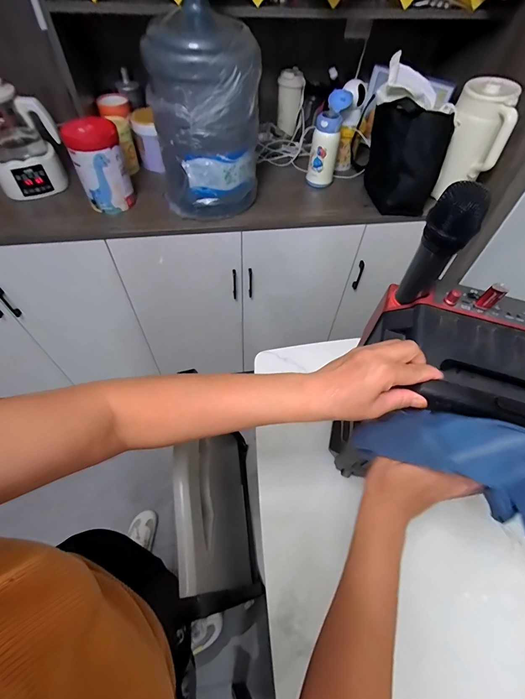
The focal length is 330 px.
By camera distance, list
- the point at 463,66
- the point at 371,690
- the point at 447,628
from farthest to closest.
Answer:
the point at 463,66 → the point at 447,628 → the point at 371,690

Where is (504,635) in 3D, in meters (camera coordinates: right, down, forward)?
(0.438, 0.518, 0.600)

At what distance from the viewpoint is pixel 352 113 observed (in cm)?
100.5

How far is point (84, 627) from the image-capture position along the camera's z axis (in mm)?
252

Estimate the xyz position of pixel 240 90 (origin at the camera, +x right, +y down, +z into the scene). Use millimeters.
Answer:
(-49, -571, 732)

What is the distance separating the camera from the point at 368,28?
1063mm

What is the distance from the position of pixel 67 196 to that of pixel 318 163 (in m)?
0.748

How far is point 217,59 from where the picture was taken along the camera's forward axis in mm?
661

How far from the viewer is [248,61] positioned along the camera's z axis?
69.6 centimetres

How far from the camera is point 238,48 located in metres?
0.668

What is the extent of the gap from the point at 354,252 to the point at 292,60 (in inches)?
27.64

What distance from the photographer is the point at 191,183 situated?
85.2cm

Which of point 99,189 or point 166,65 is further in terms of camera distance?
point 99,189

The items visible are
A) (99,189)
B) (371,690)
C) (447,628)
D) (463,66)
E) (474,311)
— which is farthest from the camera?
(463,66)

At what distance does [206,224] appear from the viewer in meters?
0.933

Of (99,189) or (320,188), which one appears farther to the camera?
(320,188)

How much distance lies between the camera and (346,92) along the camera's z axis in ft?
3.102

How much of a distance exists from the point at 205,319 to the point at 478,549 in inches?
39.86

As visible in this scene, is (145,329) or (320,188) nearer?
(320,188)

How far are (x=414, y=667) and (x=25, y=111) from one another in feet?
4.990

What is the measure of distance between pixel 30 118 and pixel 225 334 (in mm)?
833

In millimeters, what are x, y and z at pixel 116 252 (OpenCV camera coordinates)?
(-422, -281, 957)

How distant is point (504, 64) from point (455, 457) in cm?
116.4
